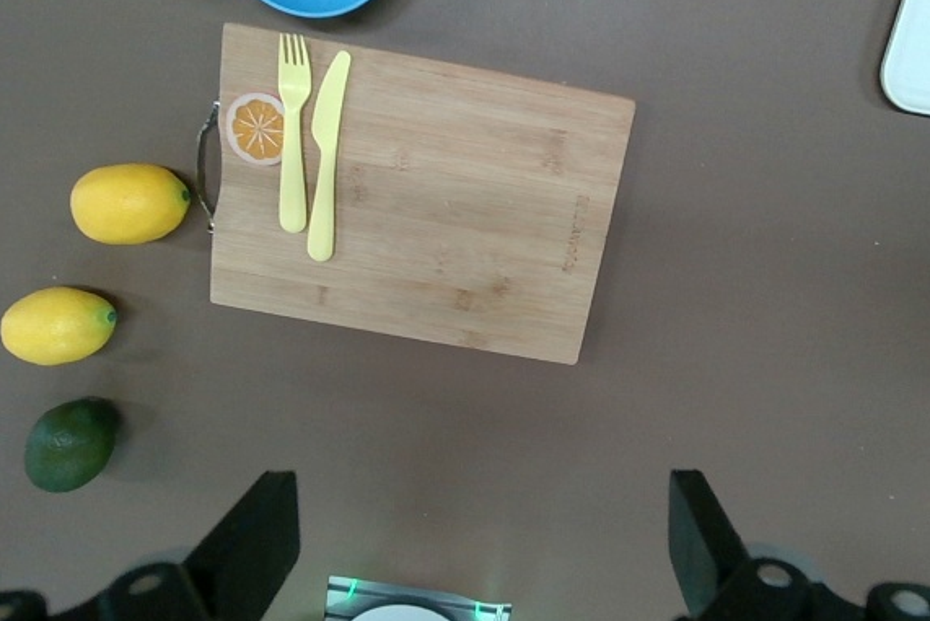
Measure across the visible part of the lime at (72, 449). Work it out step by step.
Actual size ~ 7.6 cm
Opposite edges: (72, 401), (72, 489)
Apparent size = 489 - 401 = 88 px
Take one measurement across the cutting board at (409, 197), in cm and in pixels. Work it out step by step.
Actual size ~ 32.4 cm
Opposite edges: (221, 161), (607, 235)
Apparent size = sqrt((607 - 221)**2 + (235 - 161)**2) = 393 px
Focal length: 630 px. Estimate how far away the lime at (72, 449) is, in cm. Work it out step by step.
Distance from the camera = focal length * actual size / apparent size = 630 * 7.6 / 88 = 54.4 cm
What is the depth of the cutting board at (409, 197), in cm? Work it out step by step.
Distance from the camera = focal length * actual size / apparent size = 630 * 32.4 / 393 = 51.9 cm
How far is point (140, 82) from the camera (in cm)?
51.1
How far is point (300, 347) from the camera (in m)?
0.58
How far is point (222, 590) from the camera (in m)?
0.11
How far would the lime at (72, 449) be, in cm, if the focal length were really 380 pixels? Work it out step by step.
Distance from the camera = focal length * actual size / apparent size = 380 * 7.6 / 88 = 32.8 cm
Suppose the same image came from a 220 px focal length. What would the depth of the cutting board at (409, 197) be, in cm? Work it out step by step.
Distance from the camera = focal length * actual size / apparent size = 220 * 32.4 / 393 = 18.1 cm
